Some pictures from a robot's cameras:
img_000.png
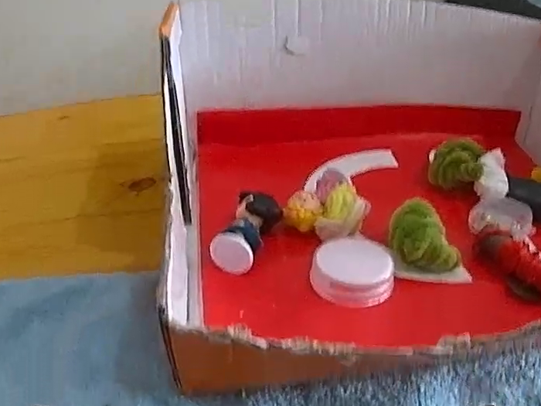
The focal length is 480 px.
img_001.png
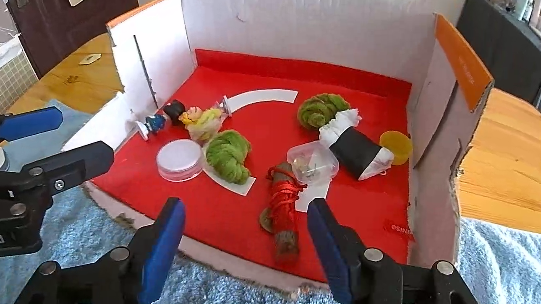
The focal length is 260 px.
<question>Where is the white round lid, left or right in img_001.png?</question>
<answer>Left</answer>
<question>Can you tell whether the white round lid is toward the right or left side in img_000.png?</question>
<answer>Right</answer>
